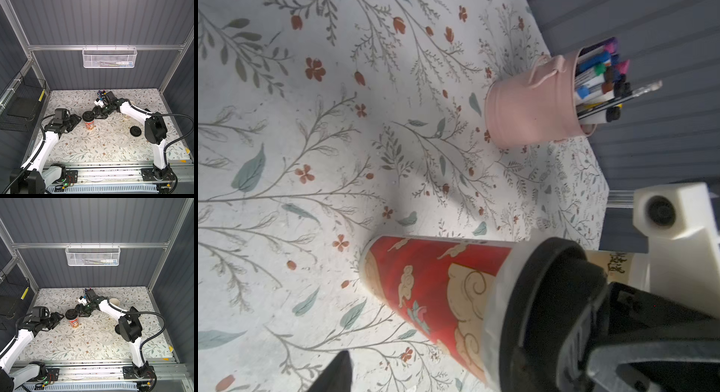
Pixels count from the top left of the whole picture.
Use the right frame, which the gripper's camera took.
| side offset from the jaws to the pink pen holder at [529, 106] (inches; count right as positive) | +4.9 |
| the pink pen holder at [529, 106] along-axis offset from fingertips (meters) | 0.268 |
